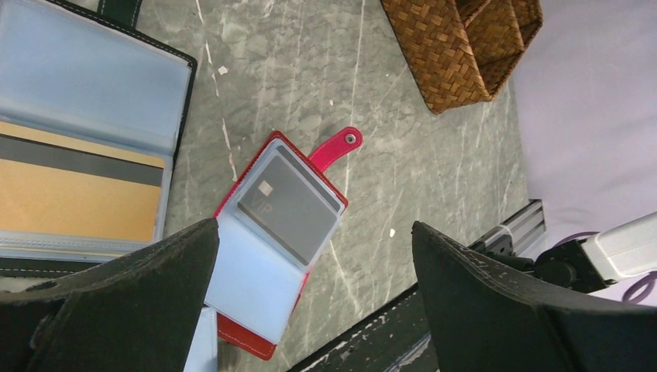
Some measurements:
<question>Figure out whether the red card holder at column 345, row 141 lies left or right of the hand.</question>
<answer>right</answer>
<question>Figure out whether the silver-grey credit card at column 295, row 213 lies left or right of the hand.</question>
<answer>left</answer>
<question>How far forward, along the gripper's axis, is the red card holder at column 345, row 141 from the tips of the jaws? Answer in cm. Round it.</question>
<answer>14 cm</answer>
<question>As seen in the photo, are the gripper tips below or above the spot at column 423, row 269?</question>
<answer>above</answer>
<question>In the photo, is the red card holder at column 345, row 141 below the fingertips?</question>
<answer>no</answer>
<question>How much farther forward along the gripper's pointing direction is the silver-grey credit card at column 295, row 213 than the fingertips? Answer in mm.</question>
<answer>81 mm</answer>
